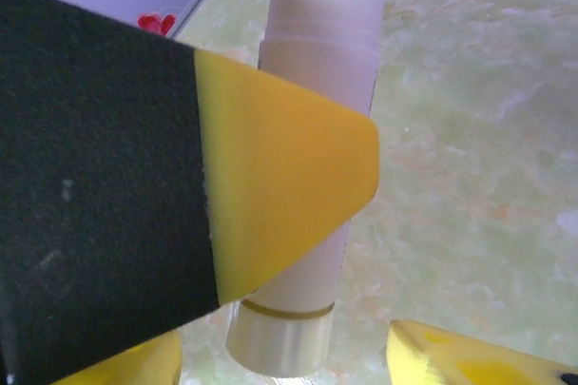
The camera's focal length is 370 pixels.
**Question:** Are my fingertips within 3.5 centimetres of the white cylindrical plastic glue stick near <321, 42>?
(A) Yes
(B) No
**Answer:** B

